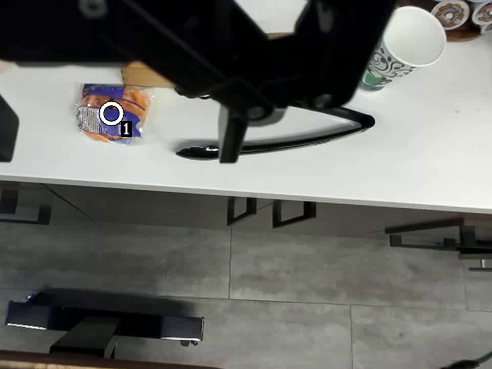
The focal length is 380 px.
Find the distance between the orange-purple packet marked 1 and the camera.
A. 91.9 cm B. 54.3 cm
B. 54.3 cm
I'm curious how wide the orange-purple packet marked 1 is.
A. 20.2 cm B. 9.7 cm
B. 9.7 cm
